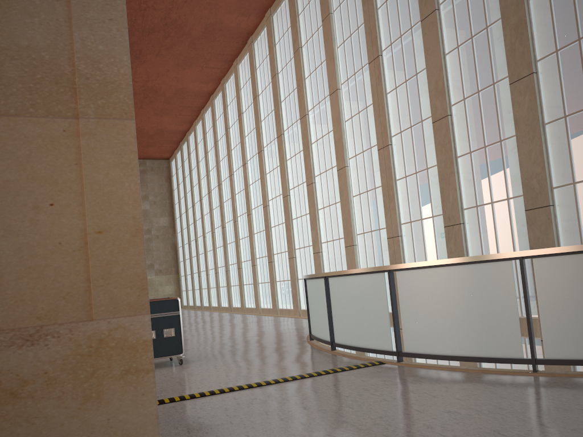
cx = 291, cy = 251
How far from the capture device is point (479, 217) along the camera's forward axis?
15353mm

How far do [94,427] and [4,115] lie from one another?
125 inches

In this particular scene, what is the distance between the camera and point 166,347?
11.3 metres

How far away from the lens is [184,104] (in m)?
42.7

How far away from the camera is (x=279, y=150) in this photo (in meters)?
28.9

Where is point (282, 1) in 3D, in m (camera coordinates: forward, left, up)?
(27.42, 0.48, 13.62)

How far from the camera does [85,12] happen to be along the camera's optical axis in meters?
5.27

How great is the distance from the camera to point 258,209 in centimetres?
3313

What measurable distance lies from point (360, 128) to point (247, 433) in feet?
57.0

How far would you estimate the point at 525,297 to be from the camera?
7.27 metres

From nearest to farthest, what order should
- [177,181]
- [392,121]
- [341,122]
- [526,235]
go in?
1. [526,235]
2. [392,121]
3. [341,122]
4. [177,181]

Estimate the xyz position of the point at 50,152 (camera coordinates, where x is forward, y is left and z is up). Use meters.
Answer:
(5.04, 2.41, 0.99)

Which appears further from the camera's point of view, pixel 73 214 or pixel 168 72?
pixel 168 72

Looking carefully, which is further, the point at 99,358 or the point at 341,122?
the point at 341,122

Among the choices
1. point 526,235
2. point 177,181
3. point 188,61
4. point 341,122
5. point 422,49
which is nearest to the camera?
point 526,235

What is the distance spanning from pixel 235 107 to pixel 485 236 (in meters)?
25.3

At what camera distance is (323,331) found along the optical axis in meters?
11.8

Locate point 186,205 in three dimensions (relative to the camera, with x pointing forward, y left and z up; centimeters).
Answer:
(5265, 1098, 479)

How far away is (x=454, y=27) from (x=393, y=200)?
6193 mm

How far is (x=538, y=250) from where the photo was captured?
23.4 ft

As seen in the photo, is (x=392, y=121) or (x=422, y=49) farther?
(x=392, y=121)

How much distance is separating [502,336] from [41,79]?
6867 mm

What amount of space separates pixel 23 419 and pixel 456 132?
48.3 feet
